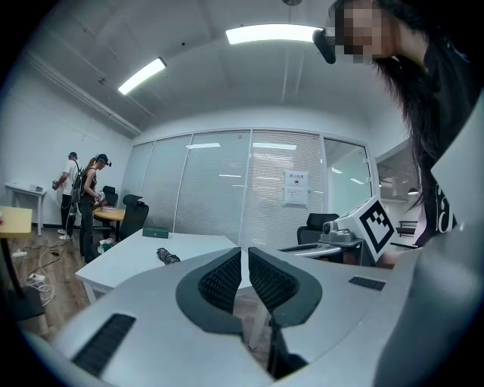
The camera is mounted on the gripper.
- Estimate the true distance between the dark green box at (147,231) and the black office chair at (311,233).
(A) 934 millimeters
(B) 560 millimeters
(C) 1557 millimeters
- (C) 1557 millimeters
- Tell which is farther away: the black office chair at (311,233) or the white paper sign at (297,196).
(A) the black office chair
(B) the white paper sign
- (B) the white paper sign
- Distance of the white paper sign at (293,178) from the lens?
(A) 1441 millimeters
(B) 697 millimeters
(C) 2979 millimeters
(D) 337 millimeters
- (A) 1441 millimeters
